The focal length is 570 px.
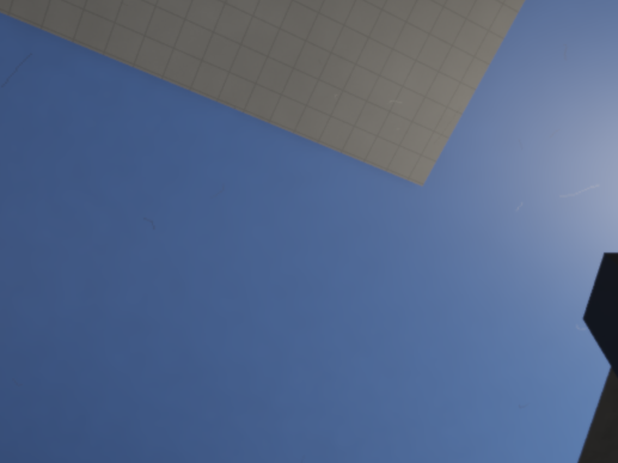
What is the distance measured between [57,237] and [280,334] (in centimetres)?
12.2

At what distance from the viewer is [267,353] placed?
30.7 centimetres

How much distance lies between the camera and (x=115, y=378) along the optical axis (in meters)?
0.292

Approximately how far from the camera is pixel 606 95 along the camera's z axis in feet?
0.950

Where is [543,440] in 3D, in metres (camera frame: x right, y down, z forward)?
(0.148, 0.132, 0.385)

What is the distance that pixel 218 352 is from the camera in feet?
0.984

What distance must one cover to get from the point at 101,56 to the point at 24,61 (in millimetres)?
30

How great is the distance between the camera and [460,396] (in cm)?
35.3

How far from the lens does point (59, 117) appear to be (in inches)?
9.14

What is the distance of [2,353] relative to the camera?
0.271 m

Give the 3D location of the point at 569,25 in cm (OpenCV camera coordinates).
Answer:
(12.0, -9.5, 26.9)

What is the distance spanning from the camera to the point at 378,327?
317 millimetres

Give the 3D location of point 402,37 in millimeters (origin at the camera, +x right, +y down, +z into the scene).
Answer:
(41, -85, 251)

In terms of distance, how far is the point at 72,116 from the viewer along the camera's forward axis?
0.233 m

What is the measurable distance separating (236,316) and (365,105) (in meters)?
0.123
